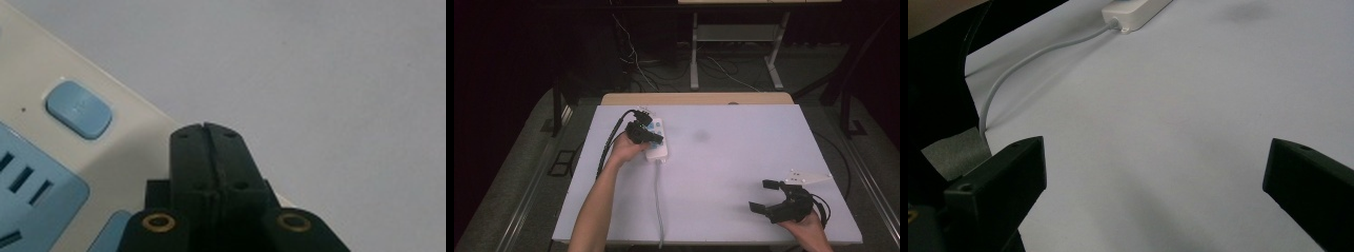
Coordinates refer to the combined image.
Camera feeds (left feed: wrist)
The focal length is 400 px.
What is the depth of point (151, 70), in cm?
15.8
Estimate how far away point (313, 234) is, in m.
0.069
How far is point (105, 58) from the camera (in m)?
0.155
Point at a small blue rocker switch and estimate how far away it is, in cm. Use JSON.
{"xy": [80, 107], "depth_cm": 11.4}
